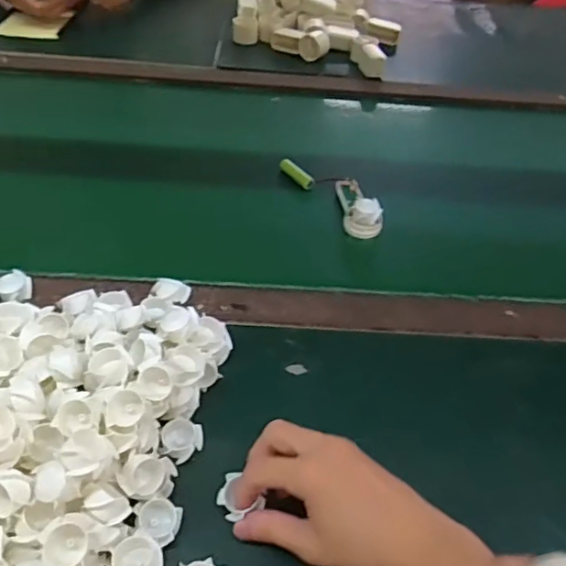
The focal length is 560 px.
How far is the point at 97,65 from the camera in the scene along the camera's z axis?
2.846ft

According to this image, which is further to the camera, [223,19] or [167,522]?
[223,19]

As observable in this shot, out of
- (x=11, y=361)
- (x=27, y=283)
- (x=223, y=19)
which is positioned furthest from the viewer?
(x=223, y=19)

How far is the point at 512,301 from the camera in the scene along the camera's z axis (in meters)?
0.535

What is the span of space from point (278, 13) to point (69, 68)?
350mm

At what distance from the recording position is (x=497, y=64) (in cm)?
114.3

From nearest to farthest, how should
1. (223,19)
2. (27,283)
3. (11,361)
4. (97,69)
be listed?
(11,361)
(27,283)
(97,69)
(223,19)

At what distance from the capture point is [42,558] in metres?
0.329

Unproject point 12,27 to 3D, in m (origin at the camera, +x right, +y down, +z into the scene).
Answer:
(-0.428, -0.403, 0.886)

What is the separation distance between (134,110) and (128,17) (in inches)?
9.22

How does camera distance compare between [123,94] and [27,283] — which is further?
[123,94]

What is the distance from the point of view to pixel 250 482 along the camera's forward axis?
0.368 m

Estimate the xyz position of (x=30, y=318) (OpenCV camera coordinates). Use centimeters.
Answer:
(-19.7, 2.8, 43.9)

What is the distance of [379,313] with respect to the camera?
0.537m

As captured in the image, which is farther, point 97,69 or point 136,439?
point 97,69

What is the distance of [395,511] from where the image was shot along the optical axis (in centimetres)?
32.9

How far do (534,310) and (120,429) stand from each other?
1.227 ft

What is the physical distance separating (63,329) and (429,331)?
0.317 metres

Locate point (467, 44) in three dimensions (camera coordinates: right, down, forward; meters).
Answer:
(0.362, -0.468, 1.098)

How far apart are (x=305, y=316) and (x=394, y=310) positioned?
8.6 centimetres

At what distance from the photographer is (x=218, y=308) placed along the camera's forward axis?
0.516m

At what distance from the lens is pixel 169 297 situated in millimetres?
496
